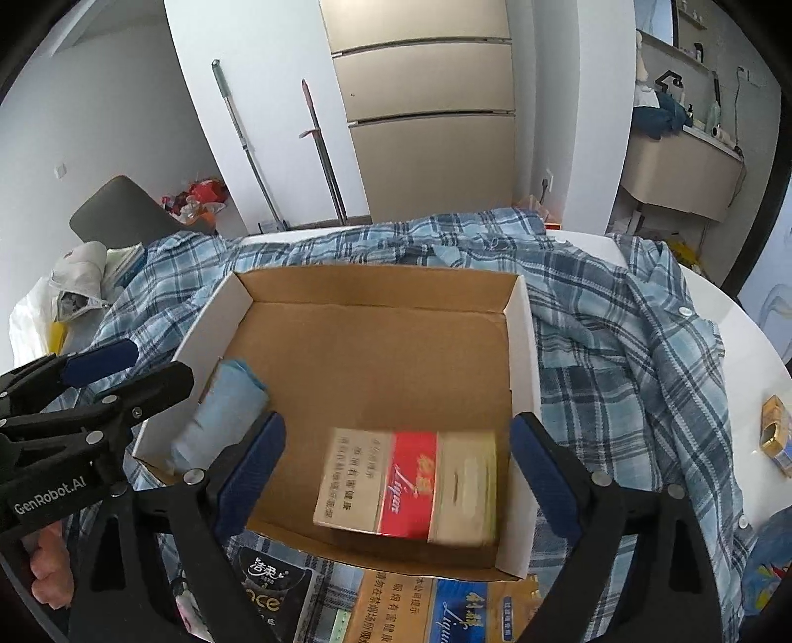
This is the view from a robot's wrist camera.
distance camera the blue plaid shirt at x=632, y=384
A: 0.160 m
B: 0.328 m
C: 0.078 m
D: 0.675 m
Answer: A
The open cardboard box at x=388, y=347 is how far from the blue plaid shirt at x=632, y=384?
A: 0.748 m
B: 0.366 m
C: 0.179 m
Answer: C
